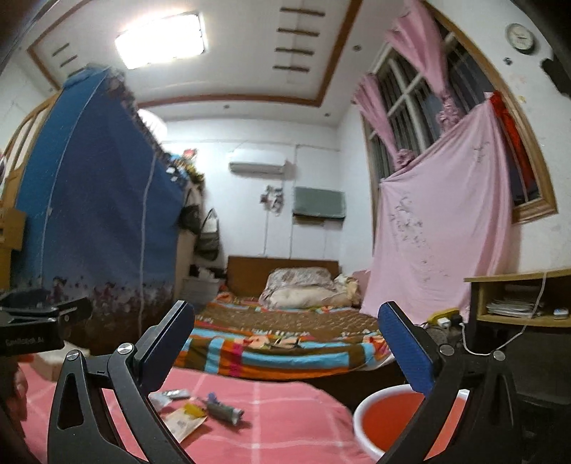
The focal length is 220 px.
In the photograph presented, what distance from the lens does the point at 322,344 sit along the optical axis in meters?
0.916

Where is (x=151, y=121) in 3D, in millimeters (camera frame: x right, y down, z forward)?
(-929, -826, 1178)

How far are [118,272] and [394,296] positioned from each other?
1.887 meters

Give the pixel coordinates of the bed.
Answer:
(282,343)

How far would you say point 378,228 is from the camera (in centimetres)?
193.3

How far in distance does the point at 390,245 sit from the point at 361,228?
2.265ft

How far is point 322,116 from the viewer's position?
306.8cm

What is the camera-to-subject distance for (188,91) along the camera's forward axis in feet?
8.679

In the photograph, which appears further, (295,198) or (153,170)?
(295,198)

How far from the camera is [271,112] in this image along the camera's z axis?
10.033 ft

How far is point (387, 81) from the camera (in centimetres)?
167.3

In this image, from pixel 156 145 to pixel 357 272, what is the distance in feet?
7.584

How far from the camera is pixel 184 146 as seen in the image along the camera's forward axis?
2.994m

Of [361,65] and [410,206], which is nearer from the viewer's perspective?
[410,206]

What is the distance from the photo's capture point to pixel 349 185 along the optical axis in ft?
9.155

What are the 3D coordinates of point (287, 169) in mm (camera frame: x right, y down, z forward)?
(63, -994, 3073)

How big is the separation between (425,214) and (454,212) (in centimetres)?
29.8

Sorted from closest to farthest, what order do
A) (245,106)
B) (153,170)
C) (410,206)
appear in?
(153,170) → (410,206) → (245,106)
